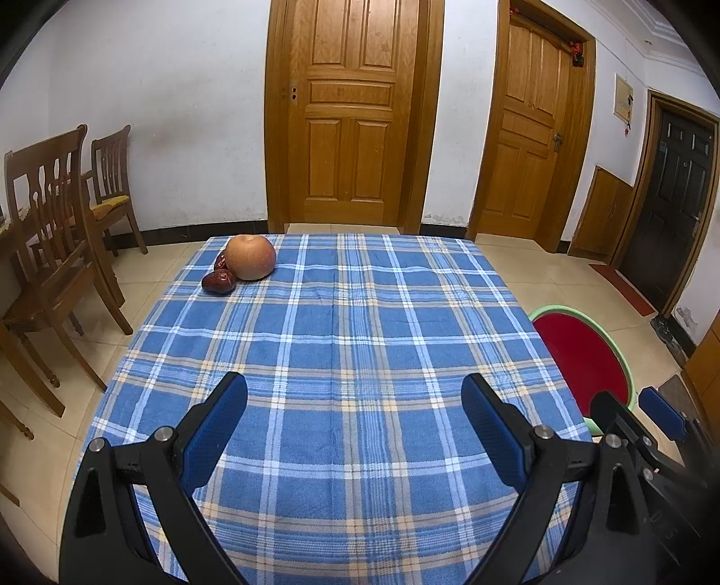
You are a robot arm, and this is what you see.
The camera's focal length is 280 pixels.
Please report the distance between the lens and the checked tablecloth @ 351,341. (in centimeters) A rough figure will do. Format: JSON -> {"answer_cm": 30}
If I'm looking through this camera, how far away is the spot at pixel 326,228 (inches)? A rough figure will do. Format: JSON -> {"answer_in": 73}
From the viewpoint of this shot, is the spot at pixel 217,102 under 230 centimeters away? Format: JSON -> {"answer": true}
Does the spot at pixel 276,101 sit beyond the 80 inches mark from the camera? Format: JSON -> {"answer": false}
